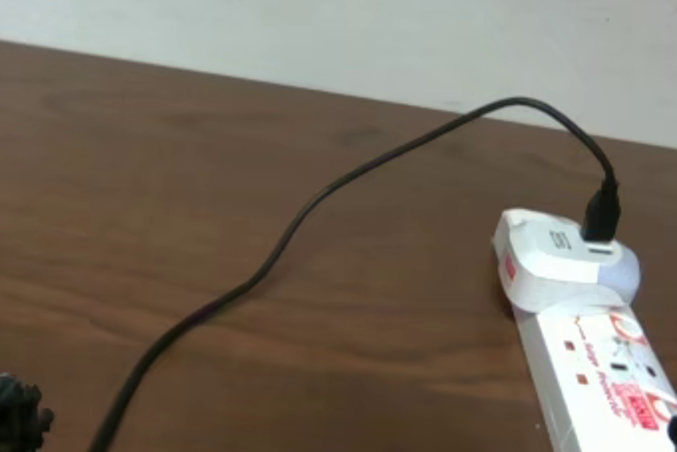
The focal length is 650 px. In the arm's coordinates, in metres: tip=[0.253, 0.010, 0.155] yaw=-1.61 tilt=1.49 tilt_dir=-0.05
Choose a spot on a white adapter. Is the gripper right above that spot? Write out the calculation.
White adapter: at (572, 279)
Going straight down, the gripper lands: below the image
Gap right in the image ≈ 0.136 m
Gap up in the image ≈ 0.204 m
Image right, in the arm's axes = (cos(yaw), sin(yaw)) = (cos(-1.61), sin(-1.61)) = (-0.039, -0.999)
Image up, in the arm's axes = (-sin(yaw), cos(yaw)) = (0.999, -0.039)
Move = gap right × image right + gap up × image up = 0.136 × (-0.039, -0.999) + 0.204 × (0.999, -0.039) = (0.198, -0.144) m
Target = tip + move = (0.253, 0.010) + (0.198, -0.144) = (0.451, -0.134) m
Distance to move = √(0.198² + (-0.144)²) = 0.245 m
Lined up (within 0.02 m)? 0.245 ≥ 0.02, so no
